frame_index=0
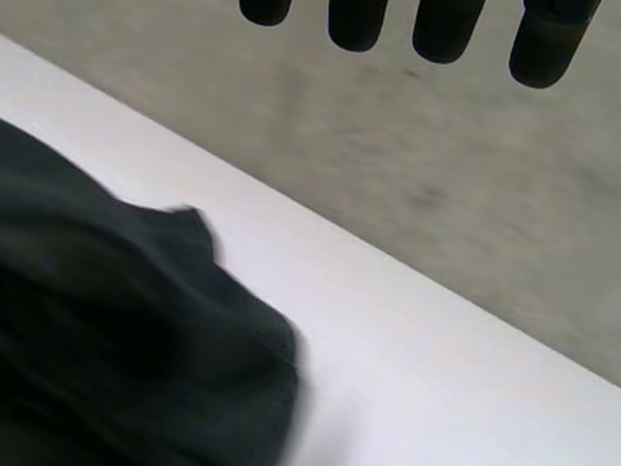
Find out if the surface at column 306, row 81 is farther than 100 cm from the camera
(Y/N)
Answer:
N
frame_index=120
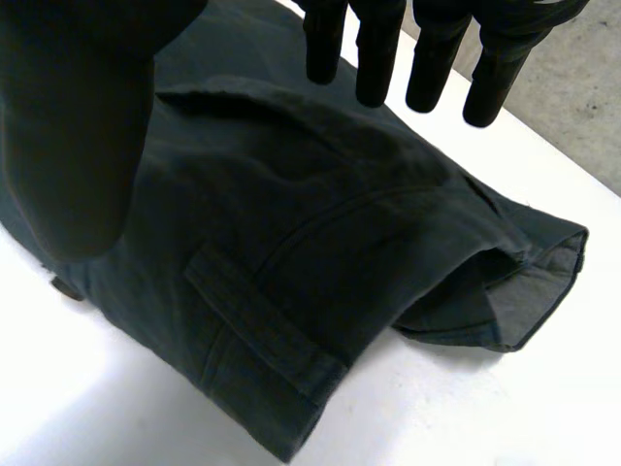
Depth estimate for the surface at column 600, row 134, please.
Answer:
60.7 cm
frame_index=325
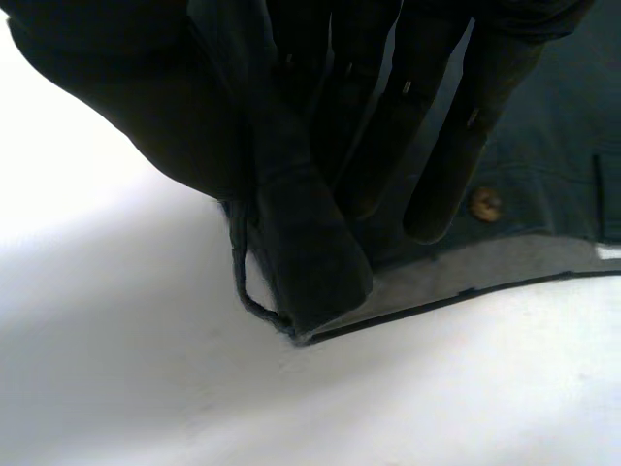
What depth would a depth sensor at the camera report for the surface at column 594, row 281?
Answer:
21.3 cm
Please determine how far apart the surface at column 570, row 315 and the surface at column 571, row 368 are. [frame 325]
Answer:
2.8 cm
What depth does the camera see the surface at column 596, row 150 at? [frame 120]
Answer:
61.8 cm
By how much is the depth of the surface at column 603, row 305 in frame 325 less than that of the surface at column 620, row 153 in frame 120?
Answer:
38.9 cm
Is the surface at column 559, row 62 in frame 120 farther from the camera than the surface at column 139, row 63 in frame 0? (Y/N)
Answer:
N
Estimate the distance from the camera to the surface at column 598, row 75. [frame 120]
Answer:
57.9 cm
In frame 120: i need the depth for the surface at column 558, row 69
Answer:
60.8 cm
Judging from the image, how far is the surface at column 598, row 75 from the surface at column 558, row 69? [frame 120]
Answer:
5.5 cm
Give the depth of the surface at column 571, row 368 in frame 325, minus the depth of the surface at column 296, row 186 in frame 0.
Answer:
-51.1 cm
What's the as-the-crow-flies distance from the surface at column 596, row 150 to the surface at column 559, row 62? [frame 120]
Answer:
15.5 cm
